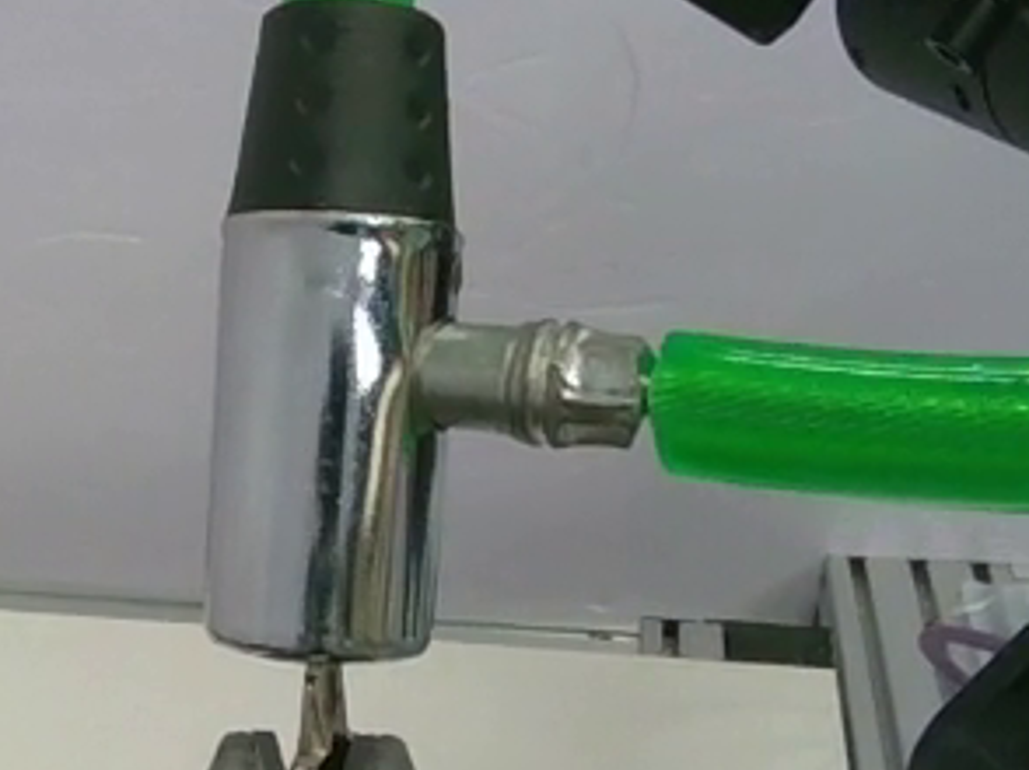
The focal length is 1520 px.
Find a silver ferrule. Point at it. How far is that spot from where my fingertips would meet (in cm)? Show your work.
Where the fingertips would meet: pixel (322, 769), depth ~ 14.9 cm
Silver ferrule: pixel (334, 292), depth ~ 12.7 cm
Ahead = object depth - fingertip depth = 12.7 - 14.9 = -2.2 cm
Right of the fingertips ~ 0.1 cm
Down from the fingertips ~ -4.3 cm
Total distance = sqrt(ahead**2 + right**2 + down**2) = sqrt((-2.2)**2 + 0.1**2 + (-4.3)**2) = 4.8 cm
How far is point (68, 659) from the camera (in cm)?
72.9
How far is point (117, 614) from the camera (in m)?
0.821
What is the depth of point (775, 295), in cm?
70.0
